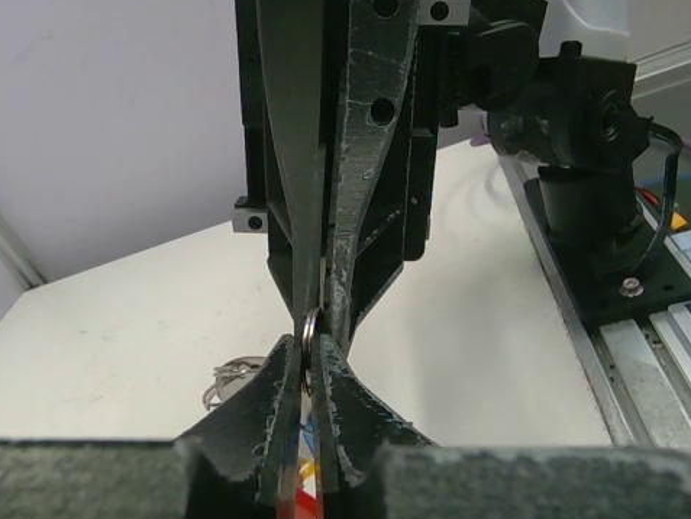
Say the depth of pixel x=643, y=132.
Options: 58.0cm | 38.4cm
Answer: 38.4cm
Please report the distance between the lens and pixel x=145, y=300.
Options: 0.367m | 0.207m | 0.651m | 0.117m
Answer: 0.651m
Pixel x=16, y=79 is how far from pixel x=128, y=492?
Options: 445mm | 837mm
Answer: 837mm
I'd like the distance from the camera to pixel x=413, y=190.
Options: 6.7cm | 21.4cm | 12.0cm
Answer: 21.4cm
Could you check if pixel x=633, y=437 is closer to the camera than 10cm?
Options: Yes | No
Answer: No
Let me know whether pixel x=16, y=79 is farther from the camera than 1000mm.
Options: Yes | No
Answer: No
